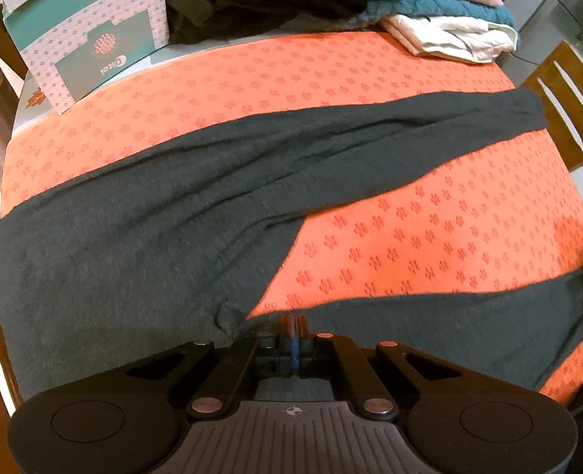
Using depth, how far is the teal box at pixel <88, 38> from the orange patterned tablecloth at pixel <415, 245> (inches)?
About 15.0 inches

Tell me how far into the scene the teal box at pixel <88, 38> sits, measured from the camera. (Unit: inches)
About 7.5 inches

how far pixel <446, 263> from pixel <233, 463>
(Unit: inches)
About 9.8 inches

